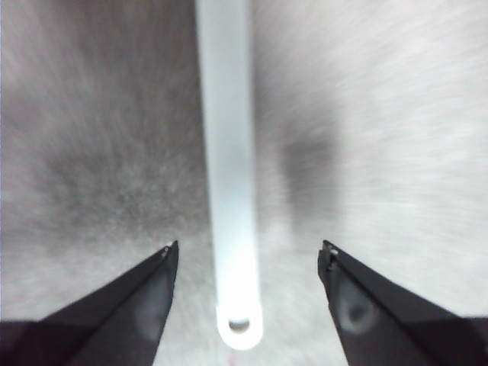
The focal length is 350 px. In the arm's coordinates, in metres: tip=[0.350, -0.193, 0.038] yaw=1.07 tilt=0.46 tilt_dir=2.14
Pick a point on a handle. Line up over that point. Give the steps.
Handle: pixel (229, 175)
Going straight down, the gripper lands at: (236, 244)
Offset right in the picture: about -0.003 m
Offset up in the picture: about 0.032 m
Picture right, in the arm's axes = (cos(yaw), sin(yaw)) = (cos(1.07), sin(1.07)) = (0.480, 0.877)
Picture up, in the arm's axes = (-sin(yaw), cos(yaw)) = (-0.877, 0.480)
Move = offset right * picture right + offset up * picture up = -0.003 * (0.480, 0.877) + 0.032 * (-0.877, 0.480) = (-0.030, 0.013) m
Goal = tip + move = (0.350, -0.193) + (-0.030, 0.013) = (0.320, -0.180) m
Distance to move = sqrt((-0.030)^2 + 0.013^2) = 0.033 m
Lined up before moving (within 0.02 m)? 0.033 >= 0.02, so no
